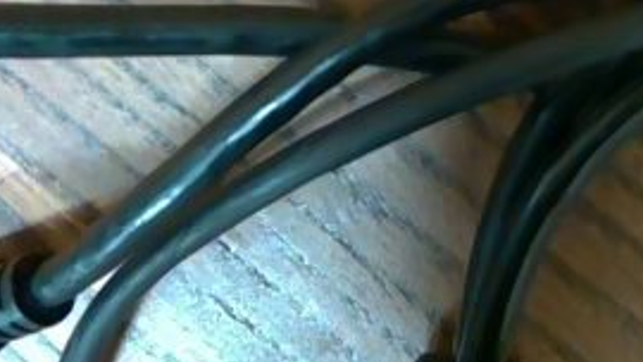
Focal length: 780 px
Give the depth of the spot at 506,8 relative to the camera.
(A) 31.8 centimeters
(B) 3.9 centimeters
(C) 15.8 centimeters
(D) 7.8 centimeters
D
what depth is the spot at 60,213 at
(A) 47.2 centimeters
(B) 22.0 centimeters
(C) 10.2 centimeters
C
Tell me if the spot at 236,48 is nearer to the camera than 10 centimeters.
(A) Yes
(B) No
A
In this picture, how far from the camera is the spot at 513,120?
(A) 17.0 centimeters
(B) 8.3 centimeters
B
